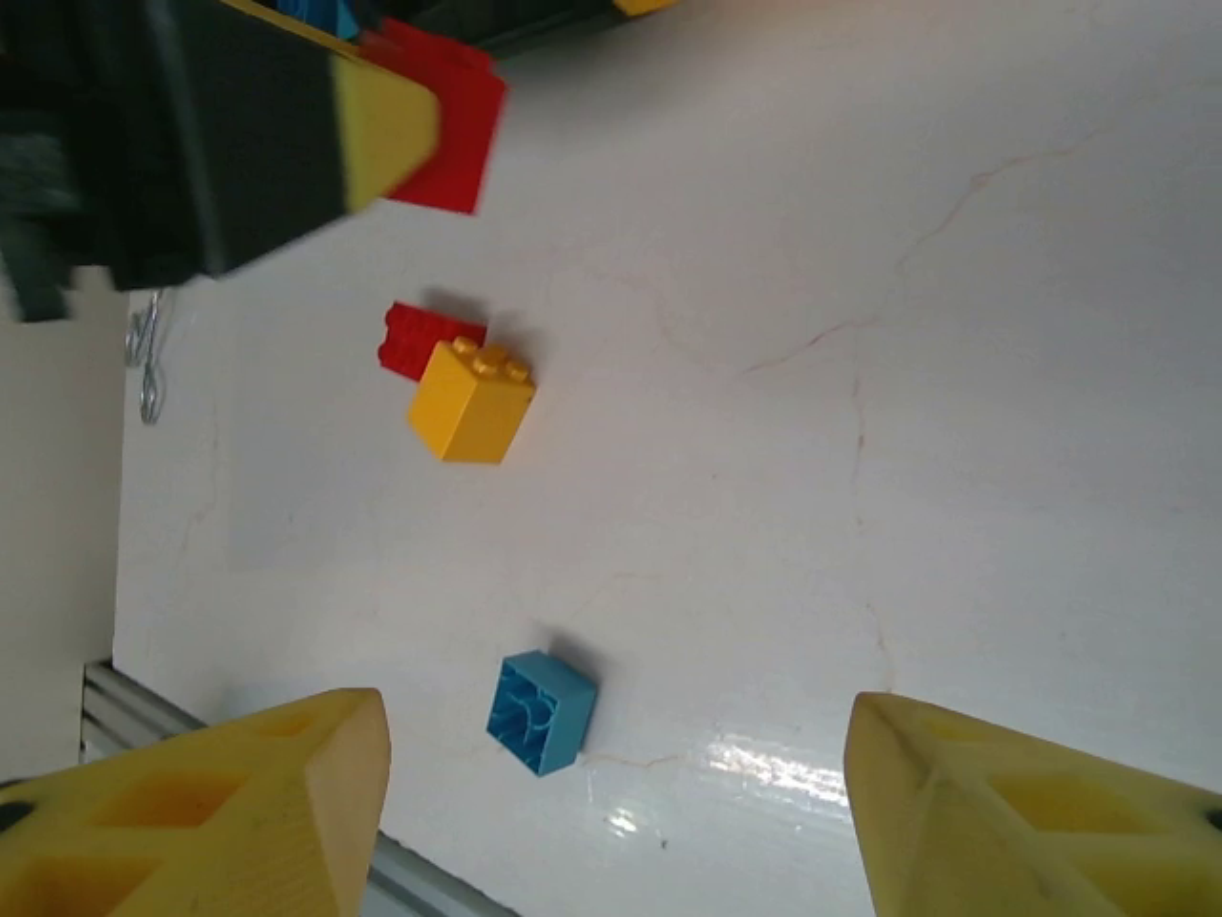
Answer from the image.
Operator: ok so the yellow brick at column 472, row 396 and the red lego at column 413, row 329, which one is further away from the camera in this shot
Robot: red lego
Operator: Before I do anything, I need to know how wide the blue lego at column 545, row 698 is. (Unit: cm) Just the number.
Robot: 3.8
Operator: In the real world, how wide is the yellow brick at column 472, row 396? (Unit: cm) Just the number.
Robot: 4.3
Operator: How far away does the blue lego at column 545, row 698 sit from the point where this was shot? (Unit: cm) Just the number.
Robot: 27.9
